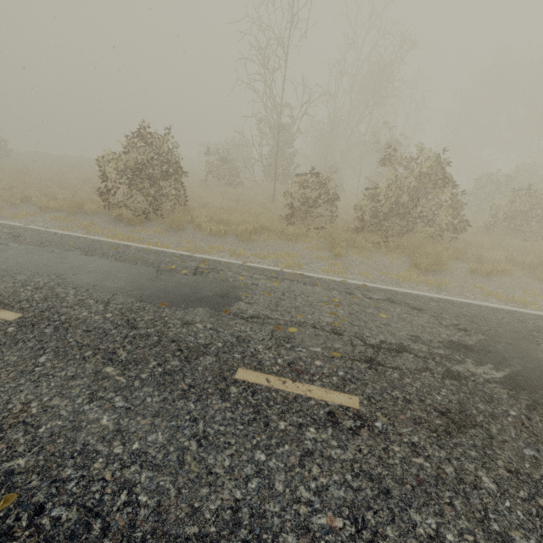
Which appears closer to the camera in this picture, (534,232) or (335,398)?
(335,398)

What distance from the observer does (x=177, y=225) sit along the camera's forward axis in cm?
939

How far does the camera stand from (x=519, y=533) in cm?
216

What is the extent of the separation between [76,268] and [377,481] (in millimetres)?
6343

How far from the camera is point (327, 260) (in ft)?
25.8

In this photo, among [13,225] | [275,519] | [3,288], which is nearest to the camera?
[275,519]

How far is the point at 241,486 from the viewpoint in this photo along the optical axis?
230cm

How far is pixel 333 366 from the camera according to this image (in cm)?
367

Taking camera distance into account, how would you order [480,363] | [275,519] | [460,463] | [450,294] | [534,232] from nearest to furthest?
[275,519], [460,463], [480,363], [450,294], [534,232]

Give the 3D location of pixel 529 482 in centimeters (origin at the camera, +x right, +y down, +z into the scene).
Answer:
(238, 195, 251)

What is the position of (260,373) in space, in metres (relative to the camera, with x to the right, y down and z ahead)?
(-0.13, 1.30, 3.44)

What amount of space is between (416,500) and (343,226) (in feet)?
32.3

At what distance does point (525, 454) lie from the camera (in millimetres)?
2742

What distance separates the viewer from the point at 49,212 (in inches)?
404

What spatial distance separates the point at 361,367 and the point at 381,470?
4.29 ft

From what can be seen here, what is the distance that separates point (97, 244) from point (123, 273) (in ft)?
7.43

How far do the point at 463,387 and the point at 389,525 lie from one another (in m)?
2.13

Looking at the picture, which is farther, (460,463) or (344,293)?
(344,293)

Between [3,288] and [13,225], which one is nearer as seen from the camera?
[3,288]

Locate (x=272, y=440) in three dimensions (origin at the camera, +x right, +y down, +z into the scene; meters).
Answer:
(0.01, 1.67, 2.68)

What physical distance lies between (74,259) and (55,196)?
808cm

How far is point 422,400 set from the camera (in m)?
3.25

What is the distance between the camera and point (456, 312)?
538 cm
